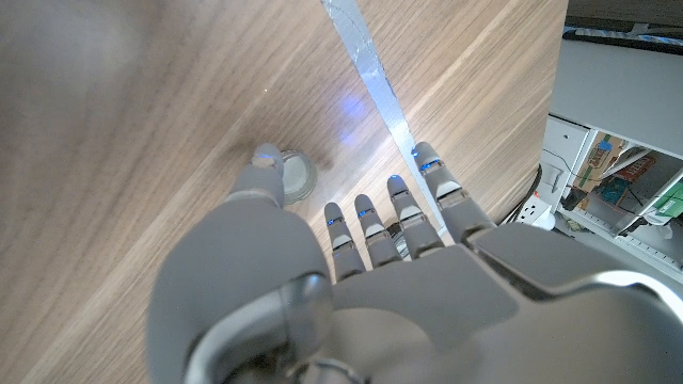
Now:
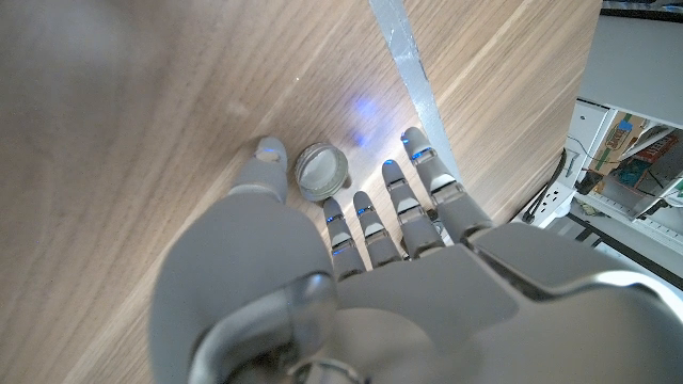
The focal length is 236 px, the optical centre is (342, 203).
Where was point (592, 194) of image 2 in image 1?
[577, 210]
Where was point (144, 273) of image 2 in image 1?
[112, 270]
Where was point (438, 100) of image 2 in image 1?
[407, 115]
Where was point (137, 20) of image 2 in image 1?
[108, 33]
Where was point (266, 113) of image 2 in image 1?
[235, 121]
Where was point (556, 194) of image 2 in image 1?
[533, 208]
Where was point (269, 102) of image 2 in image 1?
[238, 111]
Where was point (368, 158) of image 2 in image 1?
[340, 166]
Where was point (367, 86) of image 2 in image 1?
[335, 100]
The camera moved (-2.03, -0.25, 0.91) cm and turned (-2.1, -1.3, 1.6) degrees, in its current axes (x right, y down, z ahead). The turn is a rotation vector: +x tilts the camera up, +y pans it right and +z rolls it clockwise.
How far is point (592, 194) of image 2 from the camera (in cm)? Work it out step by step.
Same point in image 1: (577, 210)
Lens distortion: small
Corrected for the turn = (577, 210) rotated by (2.1, 1.3, -1.6) degrees = (588, 195)
Disparity in x = 588 - 592 = -4 px, too small to triangulate
Depth by eye ≈ 169.0 cm
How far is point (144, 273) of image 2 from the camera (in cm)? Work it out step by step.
Same point in image 1: (112, 270)
Lens distortion: small
Corrected for the turn = (112, 270) rotated by (2.1, 1.3, -1.6) degrees = (126, 266)
Disparity in x = 126 - 144 = -18 px
Pixels from centre = 126 - 342 = -216 px
Depth = (focal length * move right - pixels from centre * move ahead) / disparity = (236 * (-2.03) - (-216) * 0.91) / (-18) = (-479.08 - (-196.56)) / (-18) = -282.52 / (-18) = 15.7 cm
